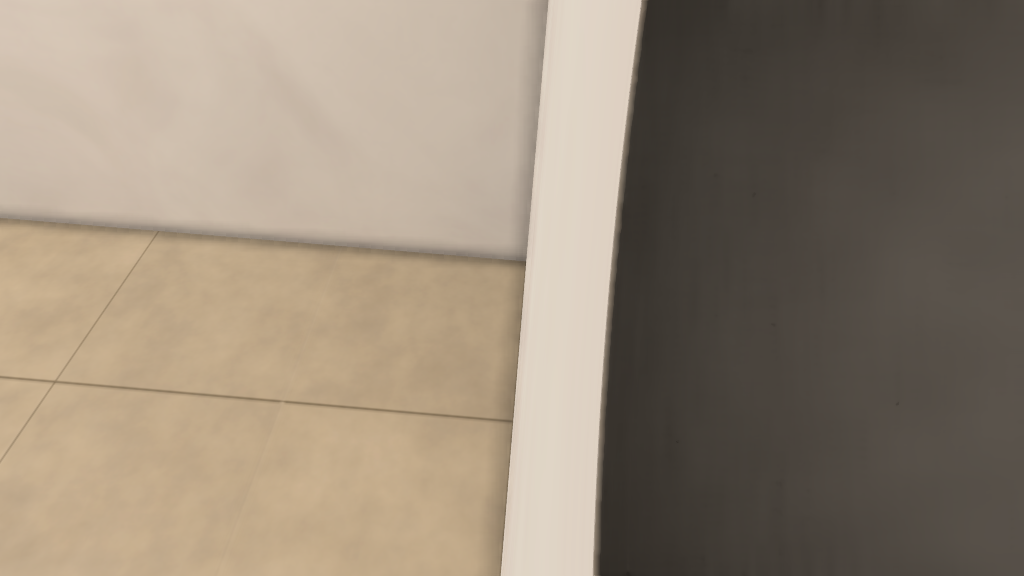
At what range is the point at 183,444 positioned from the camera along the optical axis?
105.2 centimetres

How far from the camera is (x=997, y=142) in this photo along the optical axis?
0.116 meters

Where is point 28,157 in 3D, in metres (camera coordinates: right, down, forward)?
(-0.960, -0.259, 1.282)

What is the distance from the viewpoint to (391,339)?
4.014 feet

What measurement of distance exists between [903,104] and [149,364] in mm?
1265

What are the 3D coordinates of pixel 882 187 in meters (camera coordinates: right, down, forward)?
(0.087, -0.024, 0.153)

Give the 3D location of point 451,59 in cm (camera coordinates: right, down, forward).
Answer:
(-10.0, -37.9, 107.1)

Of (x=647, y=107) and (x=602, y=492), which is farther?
(x=602, y=492)

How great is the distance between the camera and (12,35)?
109.6 centimetres

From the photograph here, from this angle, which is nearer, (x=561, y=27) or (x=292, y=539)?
(x=561, y=27)

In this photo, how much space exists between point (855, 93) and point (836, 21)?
29 millimetres

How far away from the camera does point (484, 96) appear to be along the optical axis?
1.115 m

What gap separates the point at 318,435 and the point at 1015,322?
1.076m

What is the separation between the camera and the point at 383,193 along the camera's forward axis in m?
1.284

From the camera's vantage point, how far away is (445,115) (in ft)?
3.763

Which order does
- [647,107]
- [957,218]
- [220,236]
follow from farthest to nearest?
1. [220,236]
2. [647,107]
3. [957,218]

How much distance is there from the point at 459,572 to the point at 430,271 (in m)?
0.621

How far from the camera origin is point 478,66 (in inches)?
42.36

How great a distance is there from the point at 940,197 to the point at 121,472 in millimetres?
1168

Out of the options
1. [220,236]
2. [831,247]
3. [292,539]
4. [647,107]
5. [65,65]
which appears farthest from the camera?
[220,236]

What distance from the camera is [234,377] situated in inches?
45.18

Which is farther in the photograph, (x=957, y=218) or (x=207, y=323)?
(x=207, y=323)

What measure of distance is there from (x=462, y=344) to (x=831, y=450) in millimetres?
1073
